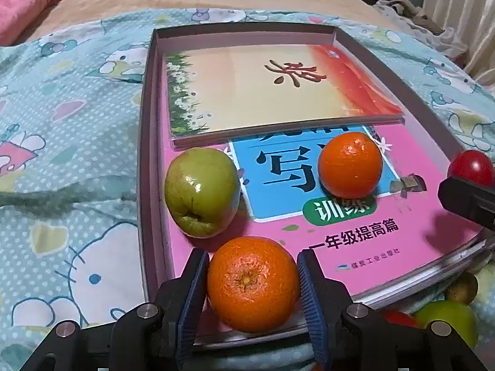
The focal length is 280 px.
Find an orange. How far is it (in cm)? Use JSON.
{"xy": [252, 272], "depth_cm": 10.1}
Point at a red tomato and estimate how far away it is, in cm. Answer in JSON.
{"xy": [470, 165], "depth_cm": 11.5}
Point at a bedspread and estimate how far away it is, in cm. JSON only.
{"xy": [15, 145], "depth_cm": 16.7}
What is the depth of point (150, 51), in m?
0.226
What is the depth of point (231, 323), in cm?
9.9
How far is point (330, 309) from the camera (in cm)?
7.9
